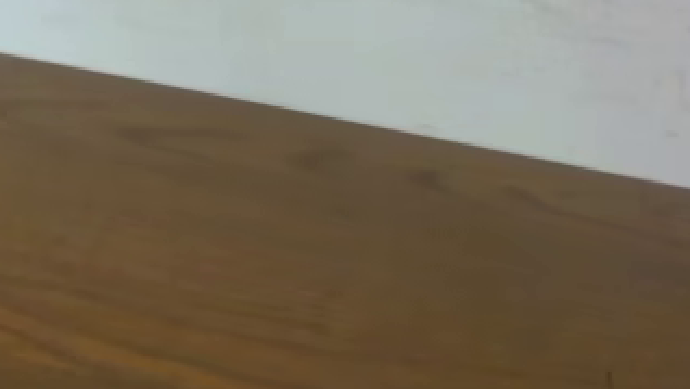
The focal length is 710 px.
Let me know the depth of the spot at [367, 3]. Answer in cm. Digits only.
Answer: 54.7
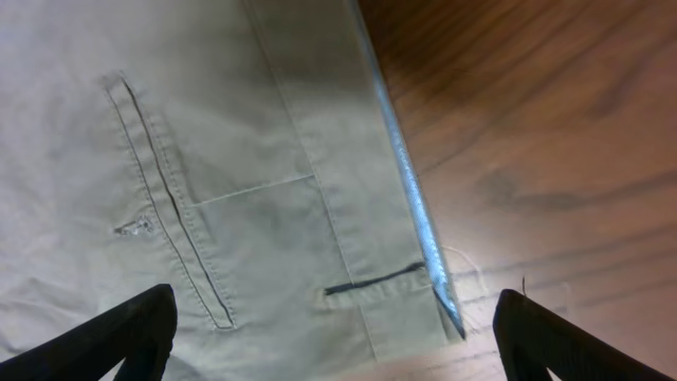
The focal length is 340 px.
Let me know the depth of the spot at [297, 105]. Answer in cm. Digits only.
Answer: 15.6
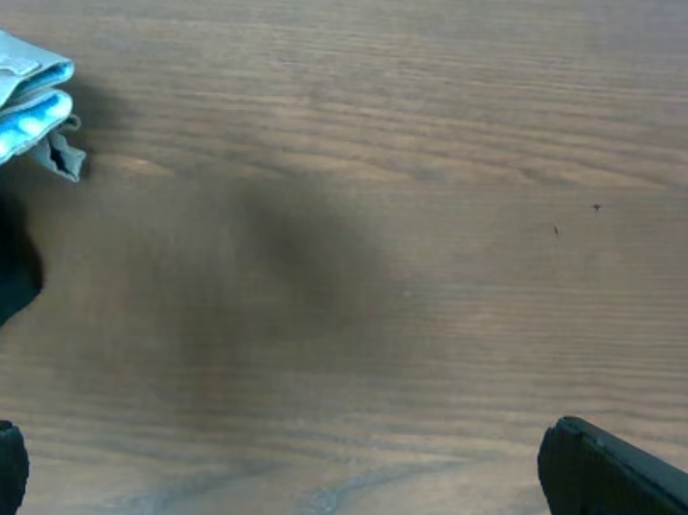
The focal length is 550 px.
Let me know the depth of the spot at [202, 328]. Answer in cm. Digits only.
Answer: 31.7
